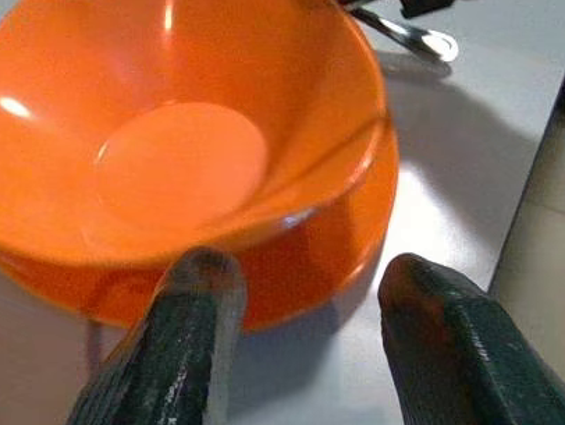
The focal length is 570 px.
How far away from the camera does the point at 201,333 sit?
0.069 metres

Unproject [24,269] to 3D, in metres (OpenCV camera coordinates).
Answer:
(-0.109, 0.024, 0.234)

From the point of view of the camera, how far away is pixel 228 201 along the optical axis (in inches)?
10.27

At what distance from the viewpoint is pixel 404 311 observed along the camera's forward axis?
3.47 inches

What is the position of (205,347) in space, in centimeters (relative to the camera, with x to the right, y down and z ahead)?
(-0.9, 1.6, 6.7)

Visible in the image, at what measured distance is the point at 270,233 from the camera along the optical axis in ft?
0.646

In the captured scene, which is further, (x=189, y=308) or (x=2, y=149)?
(x=2, y=149)

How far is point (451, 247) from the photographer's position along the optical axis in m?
0.250

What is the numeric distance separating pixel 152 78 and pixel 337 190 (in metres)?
0.139

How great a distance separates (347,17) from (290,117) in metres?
0.052

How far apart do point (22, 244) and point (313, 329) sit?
0.369ft

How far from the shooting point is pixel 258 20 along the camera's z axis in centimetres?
28.3

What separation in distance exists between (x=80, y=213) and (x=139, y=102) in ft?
0.238

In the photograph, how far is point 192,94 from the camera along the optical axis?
0.969 feet

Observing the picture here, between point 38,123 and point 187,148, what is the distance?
7.0 cm

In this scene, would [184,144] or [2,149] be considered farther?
[184,144]

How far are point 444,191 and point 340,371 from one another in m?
0.103

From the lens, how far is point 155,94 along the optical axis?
0.962 ft

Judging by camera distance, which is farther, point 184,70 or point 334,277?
point 184,70

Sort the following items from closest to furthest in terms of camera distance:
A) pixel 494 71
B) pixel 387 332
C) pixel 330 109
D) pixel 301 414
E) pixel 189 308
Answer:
pixel 189 308 < pixel 387 332 < pixel 301 414 < pixel 330 109 < pixel 494 71

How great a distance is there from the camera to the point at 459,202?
0.264 m

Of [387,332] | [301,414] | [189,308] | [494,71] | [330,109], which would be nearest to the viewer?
[189,308]

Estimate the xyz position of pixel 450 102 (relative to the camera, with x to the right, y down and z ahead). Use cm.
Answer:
(8.7, -5.7, 30.2)
